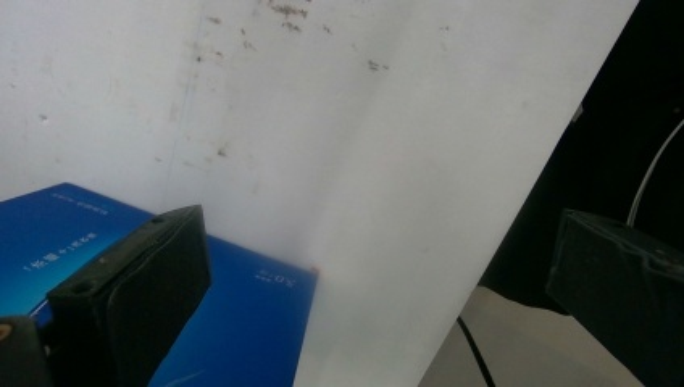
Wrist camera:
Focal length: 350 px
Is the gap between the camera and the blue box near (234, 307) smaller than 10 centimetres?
no
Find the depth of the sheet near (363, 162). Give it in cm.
about 29.5 centimetres
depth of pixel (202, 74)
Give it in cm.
about 27.9 centimetres
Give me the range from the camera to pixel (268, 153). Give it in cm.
about 29.7 centimetres
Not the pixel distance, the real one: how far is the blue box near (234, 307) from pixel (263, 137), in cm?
about 13.5 centimetres
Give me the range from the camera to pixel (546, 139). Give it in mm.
about 283 millimetres
